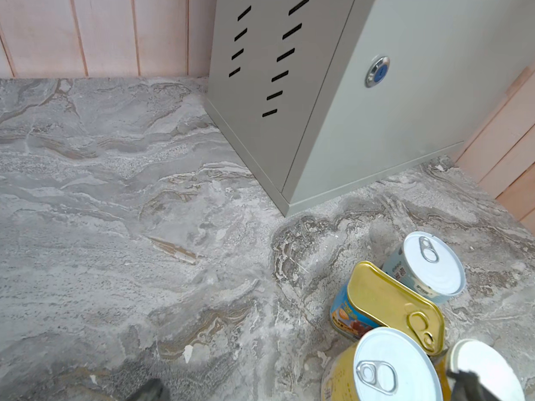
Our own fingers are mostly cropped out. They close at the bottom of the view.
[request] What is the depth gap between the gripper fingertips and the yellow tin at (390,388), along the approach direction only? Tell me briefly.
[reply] Roughly 3.0 inches.
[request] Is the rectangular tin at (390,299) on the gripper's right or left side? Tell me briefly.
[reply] The rectangular tin at (390,299)? right.
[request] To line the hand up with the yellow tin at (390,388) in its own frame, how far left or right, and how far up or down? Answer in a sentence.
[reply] In the gripper's own frame, pointing the fingers straight at the yellow tin at (390,388) calls for a shift of 2.5 inches to the right and 4.2 inches down.
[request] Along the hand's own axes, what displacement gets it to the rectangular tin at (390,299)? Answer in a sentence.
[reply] Go 3.2 inches to the right, 3.8 inches down and 6.1 inches forward.
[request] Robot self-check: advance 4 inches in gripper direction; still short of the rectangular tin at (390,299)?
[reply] Yes
